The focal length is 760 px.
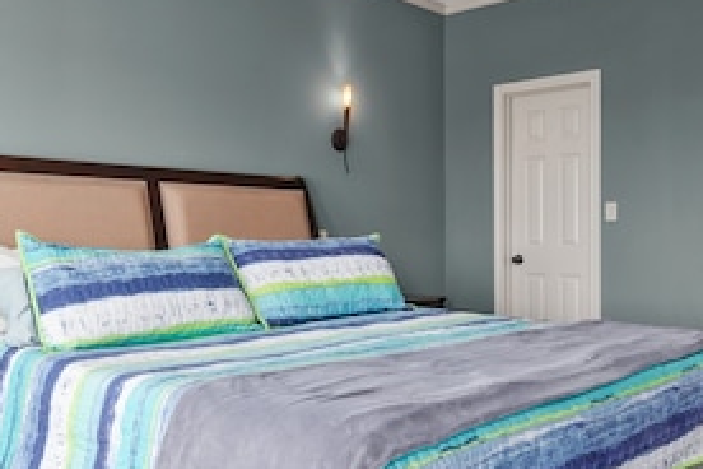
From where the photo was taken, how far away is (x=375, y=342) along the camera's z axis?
2.49 meters

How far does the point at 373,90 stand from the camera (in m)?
4.83

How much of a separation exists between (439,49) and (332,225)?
5.45ft

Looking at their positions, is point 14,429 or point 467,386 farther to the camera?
point 14,429

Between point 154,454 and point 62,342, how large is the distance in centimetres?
81

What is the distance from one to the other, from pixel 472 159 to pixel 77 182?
2.88 metres

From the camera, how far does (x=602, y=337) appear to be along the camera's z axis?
2553mm

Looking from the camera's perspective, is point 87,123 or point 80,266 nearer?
point 80,266

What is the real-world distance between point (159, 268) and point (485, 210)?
297cm

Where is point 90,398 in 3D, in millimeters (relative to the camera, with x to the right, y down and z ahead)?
(-672, 422, 1963)

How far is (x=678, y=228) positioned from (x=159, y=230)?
113 inches

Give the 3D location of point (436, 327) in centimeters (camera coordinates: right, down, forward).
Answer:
(32, 35, 287)

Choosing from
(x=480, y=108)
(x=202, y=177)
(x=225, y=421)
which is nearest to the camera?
(x=225, y=421)

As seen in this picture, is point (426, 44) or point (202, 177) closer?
point (202, 177)

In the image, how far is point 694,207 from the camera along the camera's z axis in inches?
169

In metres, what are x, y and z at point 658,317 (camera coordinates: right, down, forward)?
(1.77, 0.48, 4.42)

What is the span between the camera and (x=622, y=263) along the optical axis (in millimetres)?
4565

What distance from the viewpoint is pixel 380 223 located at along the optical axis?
4868 mm

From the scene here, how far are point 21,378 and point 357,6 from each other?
3216mm

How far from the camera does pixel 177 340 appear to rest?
2586mm

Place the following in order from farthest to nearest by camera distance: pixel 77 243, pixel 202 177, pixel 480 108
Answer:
pixel 480 108 > pixel 202 177 > pixel 77 243

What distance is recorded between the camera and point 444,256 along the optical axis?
5.39m

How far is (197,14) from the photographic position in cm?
379
